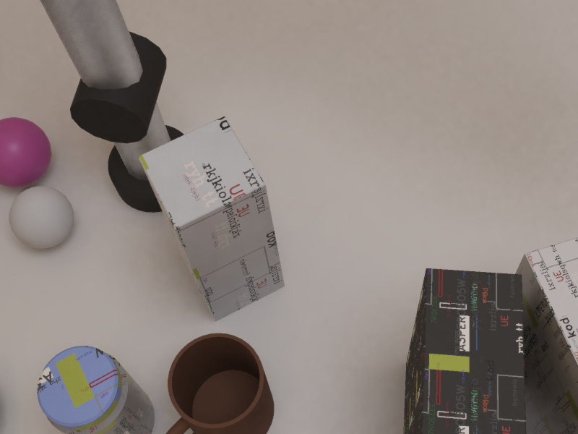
Is the distance from the camera to the box near [217, 215] smaller than the distance from the camera to the ball near [22, 152]?
A. Yes B. No
A.
Give me the depth of the jar near [92, 395].
A. 87.6cm B. 57.4cm
B.
Could you estimate how far point [231, 306] is from the camera?
A. 150.5cm B. 70.6cm
B.
Report the depth value at point [146, 383].
A. 39.0cm B. 69.6cm C. 12.3cm D. 21.9cm
B.
From the camera, how far is point [420, 225]?
A. 74.6cm B. 120.6cm C. 195.0cm D. 315.3cm
A.
Give an estimate of the distance between the jar near [92, 395] and the box near [217, 215].
A. 9.7cm B. 15.4cm C. 24.5cm D. 6.1cm
B.
Is point [180, 130] more than 200cm from where the picture was taken?
A. Yes B. No
B.
